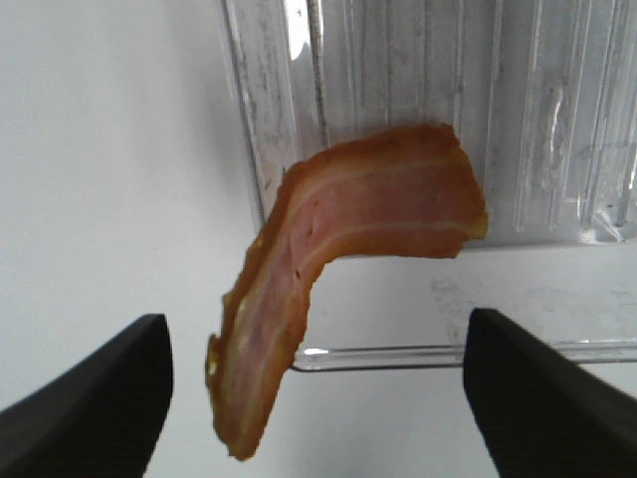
what's the real distance point [564, 33] to point [230, 308]
(1) 26.4 centimeters (2) 13.0 centimeters
2
How far is point [446, 345] away from point [604, 87]?
(1) 6.6 centimeters (2) 9.5 centimeters
2
camera to point [604, 87] distance pls
(1) 15.6 centimeters (2) 7.5 centimeters
1
Which is nearer to us in this shot, point [230, 308] or point [237, 165]?
(1) point [230, 308] (2) point [237, 165]
1
How far away does point [564, 33] sit from the point where this was shot?
(1) 15.0 centimeters (2) 28.2 centimeters
1
What's the z-distance of point [472, 370] from the camera?
(1) 6.9 centimeters (2) 11.6 centimeters
2
How far are point [408, 378] and point [237, 165] from each other?
(1) 12.0 centimeters (2) 24.5 centimeters
1
